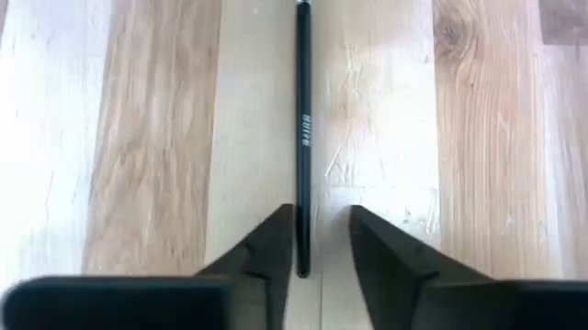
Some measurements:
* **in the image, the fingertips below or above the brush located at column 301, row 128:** below
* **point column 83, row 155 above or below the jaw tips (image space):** above
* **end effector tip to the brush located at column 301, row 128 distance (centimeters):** 3
